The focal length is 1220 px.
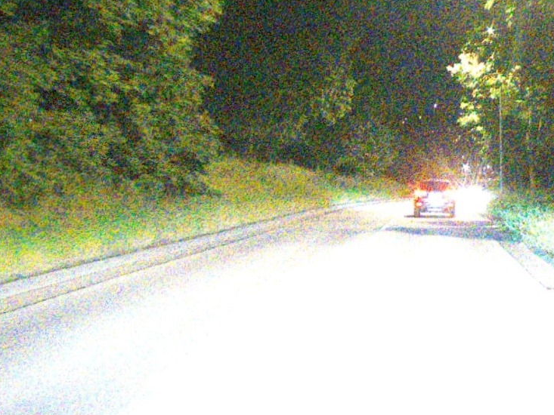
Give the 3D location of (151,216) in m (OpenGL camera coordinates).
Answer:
(-2.41, -0.15, -24.33)

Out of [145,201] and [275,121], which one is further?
[275,121]

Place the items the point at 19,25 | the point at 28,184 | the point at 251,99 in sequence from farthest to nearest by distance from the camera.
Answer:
the point at 251,99 → the point at 19,25 → the point at 28,184

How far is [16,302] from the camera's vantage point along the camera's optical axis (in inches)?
589

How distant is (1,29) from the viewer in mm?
24368

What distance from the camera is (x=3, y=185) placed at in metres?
22.8

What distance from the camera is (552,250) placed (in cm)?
2351

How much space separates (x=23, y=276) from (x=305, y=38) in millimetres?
38781

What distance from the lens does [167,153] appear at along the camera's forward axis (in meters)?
29.6

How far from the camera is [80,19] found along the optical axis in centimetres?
2482

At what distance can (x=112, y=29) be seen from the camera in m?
24.4

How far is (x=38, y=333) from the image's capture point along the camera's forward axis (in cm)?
1205

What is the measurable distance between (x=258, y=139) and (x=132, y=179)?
1144 inches

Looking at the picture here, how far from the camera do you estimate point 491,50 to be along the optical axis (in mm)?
50306

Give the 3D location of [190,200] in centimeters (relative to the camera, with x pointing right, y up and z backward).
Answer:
(-198, 17, -2915)

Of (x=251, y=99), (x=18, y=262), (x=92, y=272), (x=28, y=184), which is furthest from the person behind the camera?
(x=251, y=99)

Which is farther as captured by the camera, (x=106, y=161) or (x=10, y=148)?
(x=106, y=161)

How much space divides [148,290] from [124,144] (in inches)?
489

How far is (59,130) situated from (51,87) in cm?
81

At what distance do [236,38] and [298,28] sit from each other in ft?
8.93

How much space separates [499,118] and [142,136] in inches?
1702

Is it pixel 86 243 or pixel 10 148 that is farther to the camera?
pixel 10 148

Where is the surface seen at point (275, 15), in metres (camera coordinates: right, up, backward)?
(-0.05, 8.10, -54.34)
